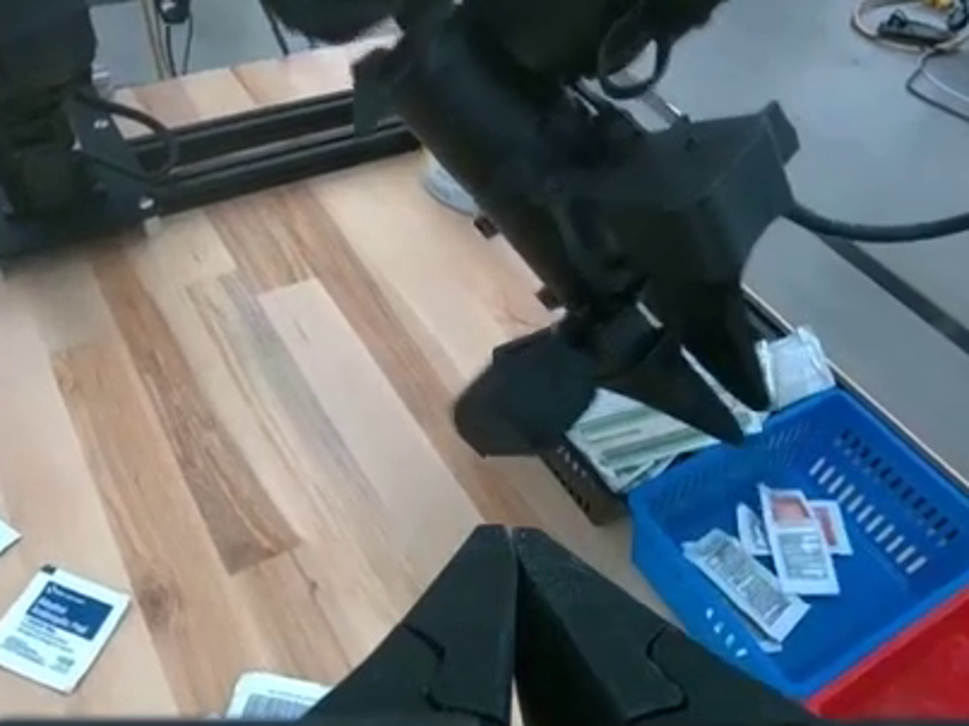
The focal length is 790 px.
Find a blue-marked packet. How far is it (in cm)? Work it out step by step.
Pixel: (46, 638)
Edge pixels: (24, 675), (80, 580)
Apparent span = √((80 − 24)² + (675 − 580)²) = 110 px
Physical span ≈ 4.8 cm
Depth = focal length × physical span / apparent span = 790 × 4.8 / 110 = 34.5 cm
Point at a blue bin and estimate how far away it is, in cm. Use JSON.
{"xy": [828, 453], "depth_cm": 43.2}
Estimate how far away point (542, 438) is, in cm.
27.9
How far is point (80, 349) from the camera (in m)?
0.474
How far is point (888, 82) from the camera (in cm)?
262.2
